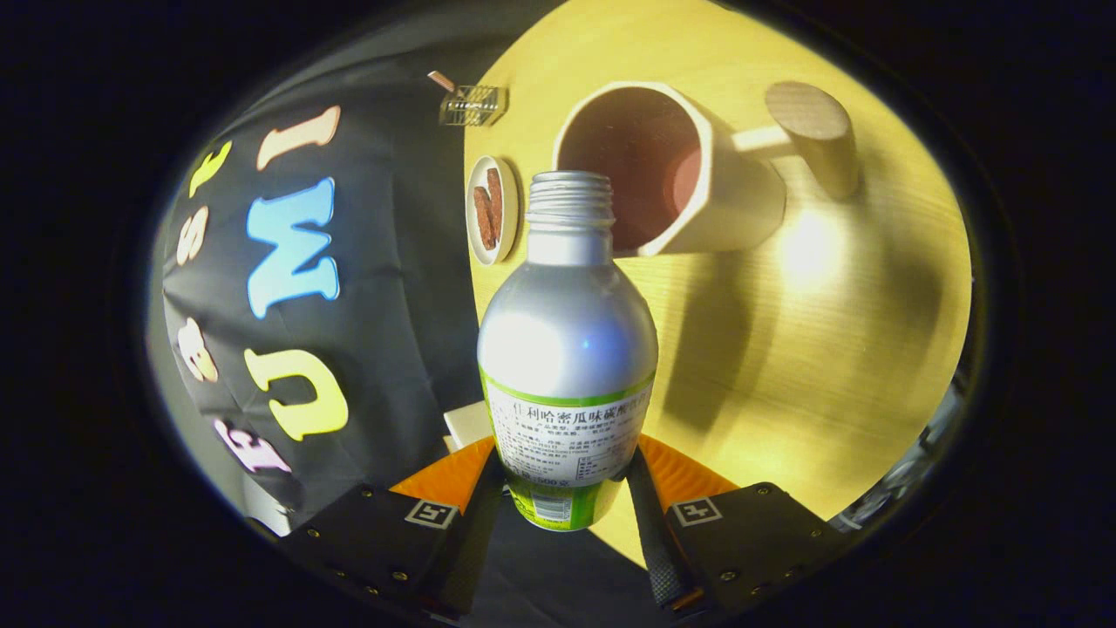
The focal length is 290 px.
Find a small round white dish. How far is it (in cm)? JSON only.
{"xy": [493, 209], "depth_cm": 41.9}
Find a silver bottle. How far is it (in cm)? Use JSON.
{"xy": [567, 349], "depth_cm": 7.6}
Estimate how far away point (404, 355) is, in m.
0.653
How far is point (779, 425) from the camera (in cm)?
17.0
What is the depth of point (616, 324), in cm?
8.0
